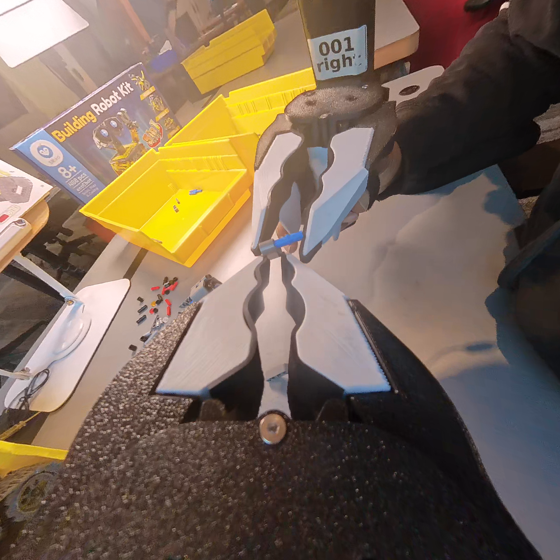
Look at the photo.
Q1. what is distance between the point at x=503, y=216 and the point at x=146, y=177
1: 0.64m
2: 1.24m
A1. 1

Q2. Measure the point at x=369, y=365 to the point at x=2, y=205, straight line.
1: 0.34m
2: 0.51m
3: 0.23m
4: 0.75m
A2. 2

Q3. Compare the depth of the point at x=135, y=1 and the point at x=2, y=205; which is closer to the camera?
1: the point at x=2, y=205
2: the point at x=135, y=1
A3. 1

Q4. Which has the larger depth value, the point at x=396, y=57 or the point at x=369, y=365?
1: the point at x=396, y=57
2: the point at x=369, y=365
A4. 1

Q5. How much extra depth does the point at x=146, y=177 have over the point at x=503, y=216?
1: 0.45m
2: 0.30m
A5. 2

Q6. Find the depth of the point at x=31, y=189.
1: 0.59m
2: 0.36m
A6. 2

Q7. how far away is the point at x=135, y=1 from the point at x=31, y=189
1: 0.71m
2: 2.84m
3: 0.35m
4: 1.42m
A7. 1

